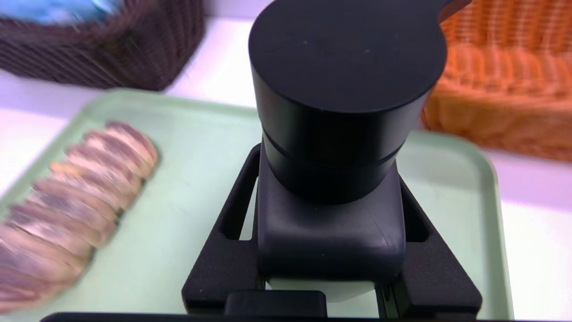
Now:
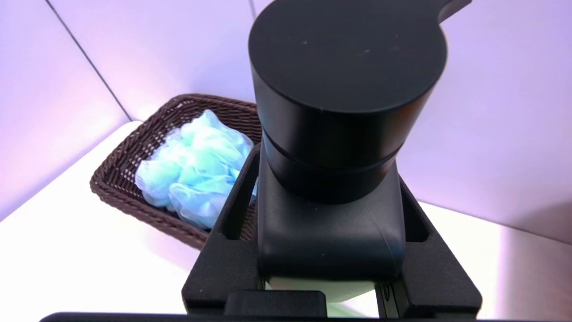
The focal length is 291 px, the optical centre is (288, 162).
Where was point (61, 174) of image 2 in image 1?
out of view
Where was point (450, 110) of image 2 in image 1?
out of view
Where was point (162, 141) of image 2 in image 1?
out of view
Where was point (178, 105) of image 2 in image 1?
out of view
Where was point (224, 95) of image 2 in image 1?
out of view
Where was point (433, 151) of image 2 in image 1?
out of view
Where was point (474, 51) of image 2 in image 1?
out of view
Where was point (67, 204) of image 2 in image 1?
out of view
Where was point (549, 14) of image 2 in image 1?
out of view
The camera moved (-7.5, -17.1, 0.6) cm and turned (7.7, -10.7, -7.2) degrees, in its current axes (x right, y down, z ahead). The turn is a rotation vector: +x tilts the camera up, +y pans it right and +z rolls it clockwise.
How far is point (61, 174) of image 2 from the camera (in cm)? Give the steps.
In image 1: out of view, so can't triangulate
Depth by eye ≈ 53.6 cm
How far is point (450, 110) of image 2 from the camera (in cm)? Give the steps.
In image 1: out of view, so can't triangulate
Depth by eye ≈ 28.0 cm
